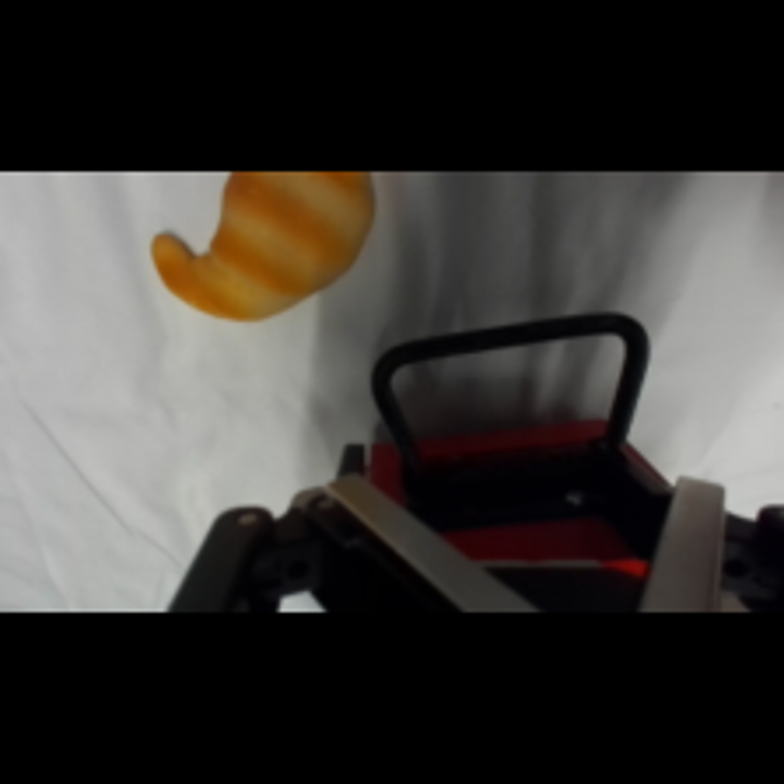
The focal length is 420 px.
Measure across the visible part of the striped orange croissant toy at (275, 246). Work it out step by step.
Real size ≈ 8.7 cm
Opposite edges: (155, 246), (362, 246)
Size in the image = 362 − 155 = 207 px
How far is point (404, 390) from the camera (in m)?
0.207
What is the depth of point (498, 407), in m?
0.213
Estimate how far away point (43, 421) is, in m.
0.212
